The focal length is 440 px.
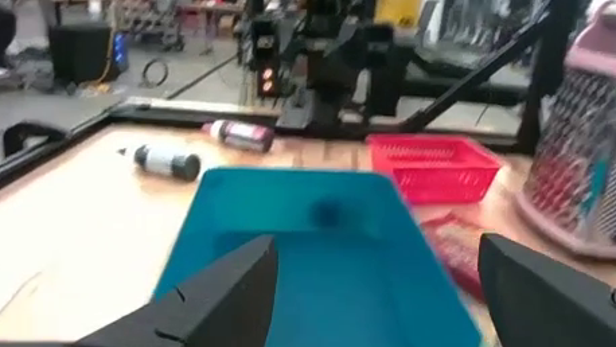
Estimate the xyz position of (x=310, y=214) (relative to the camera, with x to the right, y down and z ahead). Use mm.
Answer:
(3, 43, 456)

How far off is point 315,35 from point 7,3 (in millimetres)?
4172

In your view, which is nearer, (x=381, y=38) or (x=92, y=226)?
(x=92, y=226)

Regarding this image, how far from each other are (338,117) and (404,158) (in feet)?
0.59

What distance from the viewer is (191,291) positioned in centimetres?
7.5

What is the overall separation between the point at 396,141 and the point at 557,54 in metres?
0.32

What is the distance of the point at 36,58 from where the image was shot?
13.526ft

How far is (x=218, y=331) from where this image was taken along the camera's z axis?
0.07m

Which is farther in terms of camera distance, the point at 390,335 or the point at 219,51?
the point at 219,51

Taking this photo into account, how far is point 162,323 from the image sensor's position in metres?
0.06

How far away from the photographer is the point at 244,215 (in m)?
0.45

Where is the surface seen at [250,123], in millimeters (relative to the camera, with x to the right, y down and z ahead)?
(-98, -88, 774)

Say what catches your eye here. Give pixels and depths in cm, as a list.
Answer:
- bin (314, 265): 40.5 cm

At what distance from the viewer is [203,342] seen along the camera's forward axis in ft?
0.21

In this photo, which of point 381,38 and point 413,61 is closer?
point 381,38

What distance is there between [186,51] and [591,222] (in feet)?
15.92

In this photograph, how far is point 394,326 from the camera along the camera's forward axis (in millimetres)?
334

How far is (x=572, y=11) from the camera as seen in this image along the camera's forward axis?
0.64 meters
